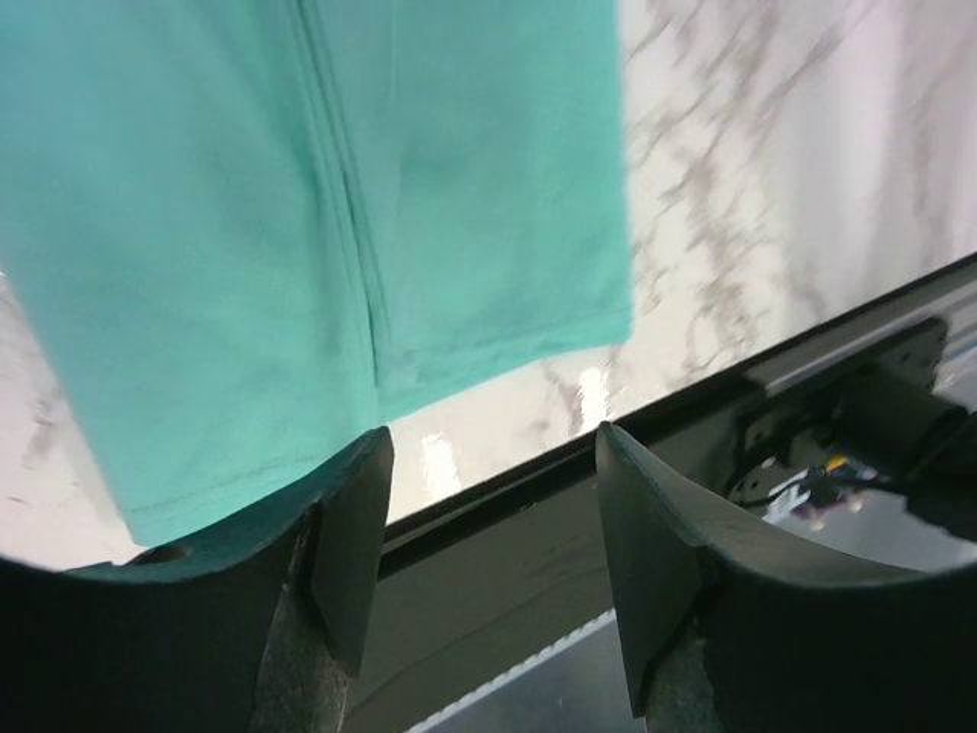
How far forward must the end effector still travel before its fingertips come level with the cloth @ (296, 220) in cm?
approx. 8.9 cm
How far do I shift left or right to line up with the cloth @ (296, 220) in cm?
left by 6.7 cm
